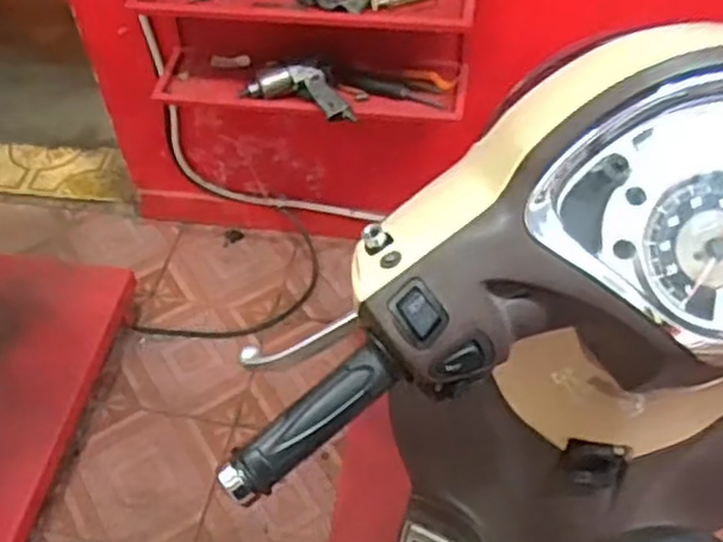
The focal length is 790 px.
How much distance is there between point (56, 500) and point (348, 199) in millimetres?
914

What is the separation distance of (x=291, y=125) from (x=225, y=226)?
44.2 centimetres

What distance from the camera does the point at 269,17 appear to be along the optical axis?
1.413 meters

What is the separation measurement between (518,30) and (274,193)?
2.445 ft

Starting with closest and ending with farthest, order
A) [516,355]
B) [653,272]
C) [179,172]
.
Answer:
[653,272]
[516,355]
[179,172]

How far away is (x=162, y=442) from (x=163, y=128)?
0.719 m

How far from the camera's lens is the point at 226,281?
194.3 centimetres

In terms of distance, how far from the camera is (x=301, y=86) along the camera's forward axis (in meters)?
1.506

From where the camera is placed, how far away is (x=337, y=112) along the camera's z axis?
1.474m

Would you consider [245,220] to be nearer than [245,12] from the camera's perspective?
No

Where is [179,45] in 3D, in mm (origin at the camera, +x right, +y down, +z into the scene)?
(-388, -479, 1673)

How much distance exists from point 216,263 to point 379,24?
0.843 metres

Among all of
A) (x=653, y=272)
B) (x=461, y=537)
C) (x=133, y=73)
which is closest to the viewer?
(x=653, y=272)

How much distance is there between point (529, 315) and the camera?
485mm

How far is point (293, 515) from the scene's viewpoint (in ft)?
5.059

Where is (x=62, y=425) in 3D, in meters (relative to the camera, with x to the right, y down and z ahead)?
(-0.630, 0.326, 1.648)

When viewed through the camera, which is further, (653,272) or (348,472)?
(348,472)

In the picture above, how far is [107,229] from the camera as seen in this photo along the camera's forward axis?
6.829 ft

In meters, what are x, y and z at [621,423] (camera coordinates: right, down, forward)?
(0.257, 0.151, 0.782)

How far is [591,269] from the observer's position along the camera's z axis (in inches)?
17.73

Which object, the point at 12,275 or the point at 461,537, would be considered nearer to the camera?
the point at 461,537

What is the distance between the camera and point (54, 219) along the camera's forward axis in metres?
2.101

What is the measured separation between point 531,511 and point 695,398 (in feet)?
0.832
